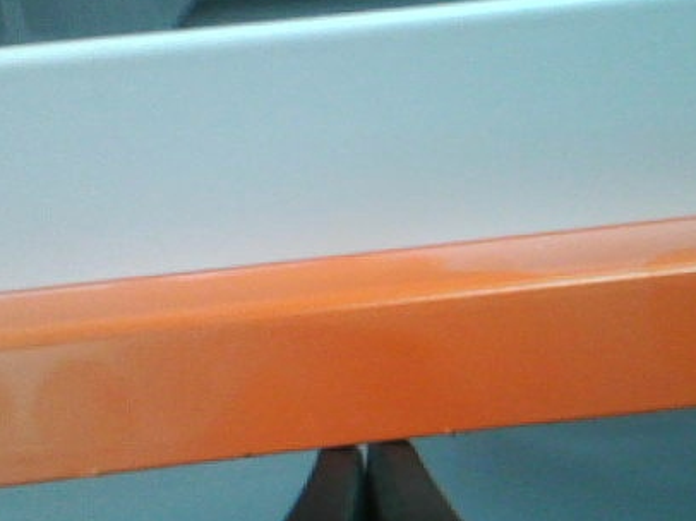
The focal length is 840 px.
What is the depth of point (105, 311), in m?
0.112
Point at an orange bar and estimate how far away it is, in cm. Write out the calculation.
Position in the image: (23, 386)
Edges: (372, 256), (392, 437)
Size in pixels = sqrt((392 - 372)^2 + (437 - 256)^2) = 182 px
True size: about 2.5 cm
Depth = focal length * true size / size in pixels = 840 * 2.5 / 182 = 11.5 cm
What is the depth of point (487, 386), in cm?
11.2
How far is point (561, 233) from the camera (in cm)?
11.8
